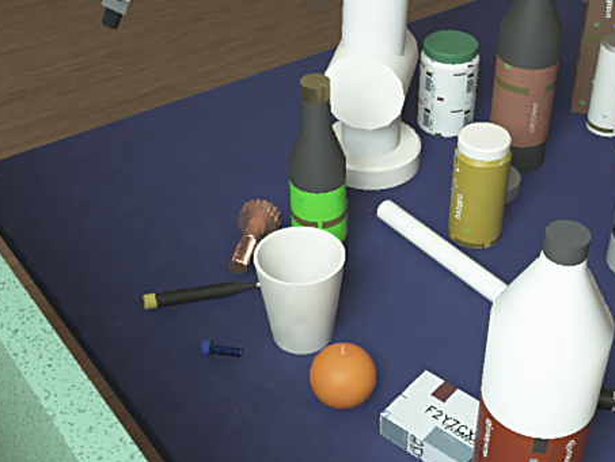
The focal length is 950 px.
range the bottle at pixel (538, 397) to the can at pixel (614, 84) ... 678 millimeters
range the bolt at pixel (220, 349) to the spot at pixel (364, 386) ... 163 millimeters
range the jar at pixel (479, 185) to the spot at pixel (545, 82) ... 191 millimeters
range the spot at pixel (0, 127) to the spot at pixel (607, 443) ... 2101 millimeters
